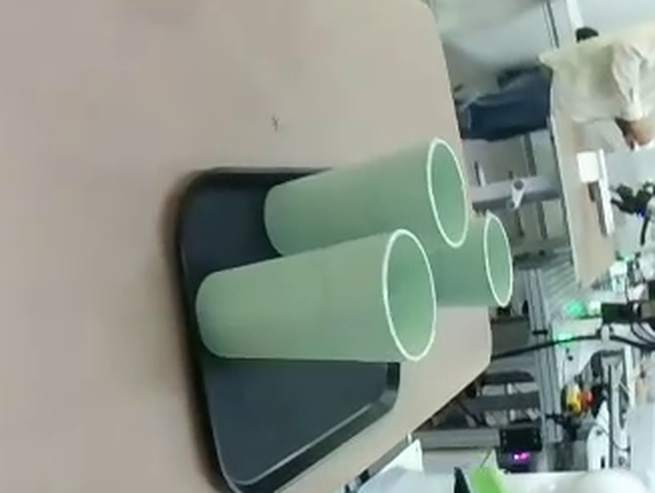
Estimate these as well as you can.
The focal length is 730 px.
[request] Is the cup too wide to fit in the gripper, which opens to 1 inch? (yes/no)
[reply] Yes.
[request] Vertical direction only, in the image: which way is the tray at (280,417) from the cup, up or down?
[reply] Down.
